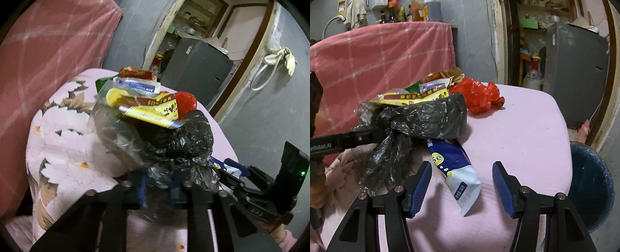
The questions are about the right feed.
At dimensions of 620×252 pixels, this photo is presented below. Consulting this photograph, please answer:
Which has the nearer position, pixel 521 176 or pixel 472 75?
pixel 521 176

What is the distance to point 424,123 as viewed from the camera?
146 millimetres

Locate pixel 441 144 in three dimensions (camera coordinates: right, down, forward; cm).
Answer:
(-2.5, 2.0, 14.3)

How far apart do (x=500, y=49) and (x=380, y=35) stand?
53.4 cm

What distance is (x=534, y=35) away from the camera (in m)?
1.199

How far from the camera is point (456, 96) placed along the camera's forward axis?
17.0 cm

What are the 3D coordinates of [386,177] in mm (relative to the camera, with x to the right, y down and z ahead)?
(-84, 55, 114)

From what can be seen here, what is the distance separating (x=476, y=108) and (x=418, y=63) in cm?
34.5

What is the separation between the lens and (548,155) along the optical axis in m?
0.143

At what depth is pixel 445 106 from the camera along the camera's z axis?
0.160 metres

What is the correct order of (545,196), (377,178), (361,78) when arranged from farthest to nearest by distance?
(361,78)
(377,178)
(545,196)

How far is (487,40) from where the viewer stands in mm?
551

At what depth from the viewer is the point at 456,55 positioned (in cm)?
67.0

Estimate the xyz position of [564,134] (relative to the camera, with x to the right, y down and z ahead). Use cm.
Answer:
(16.6, 1.2, 17.1)

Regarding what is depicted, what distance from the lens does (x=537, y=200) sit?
61mm

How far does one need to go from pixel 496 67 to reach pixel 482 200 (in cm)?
64.6

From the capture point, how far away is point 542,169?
5.04 inches

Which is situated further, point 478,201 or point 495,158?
point 495,158

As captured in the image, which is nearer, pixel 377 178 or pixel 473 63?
pixel 377 178

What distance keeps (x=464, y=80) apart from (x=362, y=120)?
0.580ft

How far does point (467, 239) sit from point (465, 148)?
0.365 ft

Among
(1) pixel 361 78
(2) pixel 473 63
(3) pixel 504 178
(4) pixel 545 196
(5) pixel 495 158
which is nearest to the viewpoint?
(4) pixel 545 196

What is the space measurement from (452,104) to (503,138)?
0.278ft
